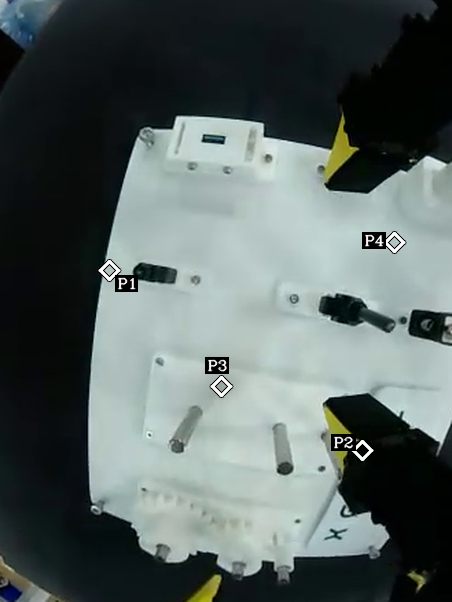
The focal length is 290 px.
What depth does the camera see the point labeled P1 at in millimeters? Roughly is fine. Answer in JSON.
{"value_mm": 168}
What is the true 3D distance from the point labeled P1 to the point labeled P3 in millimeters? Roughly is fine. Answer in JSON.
{"value_mm": 97}
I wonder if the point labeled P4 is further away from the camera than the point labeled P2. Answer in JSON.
{"value": true}
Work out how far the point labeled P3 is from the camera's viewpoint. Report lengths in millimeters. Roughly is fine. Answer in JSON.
{"value_mm": 160}
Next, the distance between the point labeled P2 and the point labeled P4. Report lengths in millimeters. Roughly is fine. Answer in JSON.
{"value_mm": 126}
